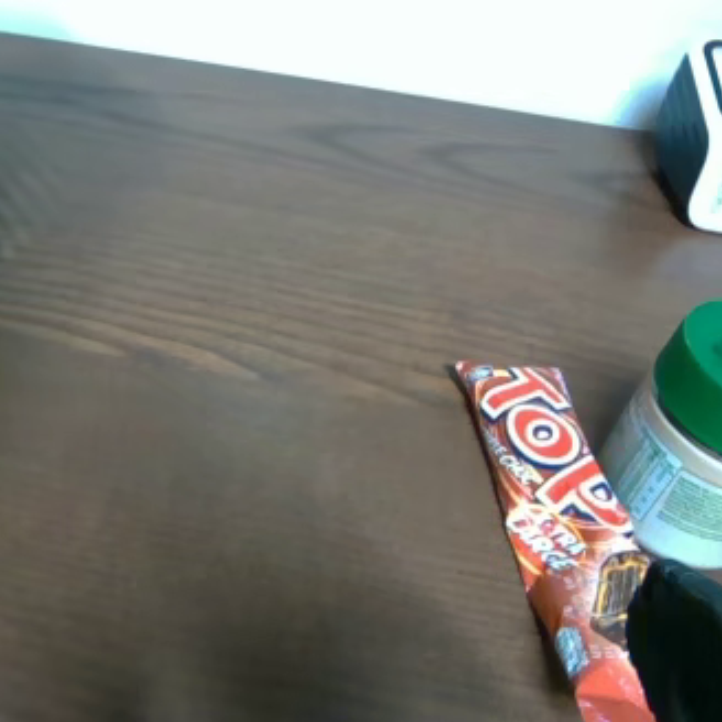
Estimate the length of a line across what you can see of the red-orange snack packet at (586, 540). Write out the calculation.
Actual span ~ 4.2 cm
Edge pixels: (517, 564), (630, 526)
Span in pixels = sqrt((630 - 517)**2 + (564 - 526)**2) = 119 px
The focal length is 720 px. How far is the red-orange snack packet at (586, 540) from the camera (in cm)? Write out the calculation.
Depth = focal length * actual span / span in pixels = 720 * 4.2 / 119 = 25.4 cm
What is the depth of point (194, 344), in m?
0.335
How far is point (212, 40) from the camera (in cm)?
57.6
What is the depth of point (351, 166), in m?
0.478
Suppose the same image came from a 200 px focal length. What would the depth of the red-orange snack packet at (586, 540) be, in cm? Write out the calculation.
Depth = focal length * actual span / span in pixels = 200 * 4.2 / 119 = 7.1 cm
